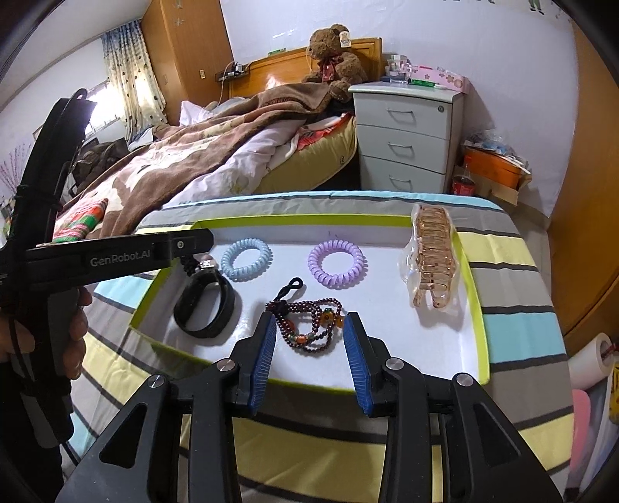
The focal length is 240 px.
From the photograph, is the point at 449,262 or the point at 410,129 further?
the point at 410,129

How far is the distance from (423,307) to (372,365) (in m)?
0.118

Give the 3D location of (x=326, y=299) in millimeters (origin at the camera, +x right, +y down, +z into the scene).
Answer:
(15, 31, 186)

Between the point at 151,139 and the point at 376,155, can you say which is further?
the point at 151,139

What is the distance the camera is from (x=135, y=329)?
0.521 ft

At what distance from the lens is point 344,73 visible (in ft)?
2.605

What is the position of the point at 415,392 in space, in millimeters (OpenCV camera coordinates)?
(34, 42, 61)

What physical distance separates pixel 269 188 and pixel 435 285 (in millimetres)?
664

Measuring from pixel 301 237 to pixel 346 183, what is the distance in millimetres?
952

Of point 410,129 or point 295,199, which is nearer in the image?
point 295,199

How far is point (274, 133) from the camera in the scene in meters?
0.721

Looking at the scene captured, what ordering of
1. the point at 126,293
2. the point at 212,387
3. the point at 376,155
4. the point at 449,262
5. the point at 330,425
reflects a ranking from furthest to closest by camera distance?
1. the point at 376,155
2. the point at 126,293
3. the point at 449,262
4. the point at 330,425
5. the point at 212,387

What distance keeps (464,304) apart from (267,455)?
0.581ft

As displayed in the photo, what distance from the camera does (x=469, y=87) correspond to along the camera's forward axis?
0.699 m

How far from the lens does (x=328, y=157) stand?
2.798ft

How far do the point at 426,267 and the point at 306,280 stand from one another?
0.105 m

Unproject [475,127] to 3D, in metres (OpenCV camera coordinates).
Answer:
(0.820, -0.647, 0.816)

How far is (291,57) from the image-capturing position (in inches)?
45.75

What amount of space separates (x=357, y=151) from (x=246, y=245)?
2.868ft

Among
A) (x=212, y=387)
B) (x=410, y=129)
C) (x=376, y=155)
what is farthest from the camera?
(x=376, y=155)

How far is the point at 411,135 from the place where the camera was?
28.71 inches

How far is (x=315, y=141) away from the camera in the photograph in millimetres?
818

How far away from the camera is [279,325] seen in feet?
0.582
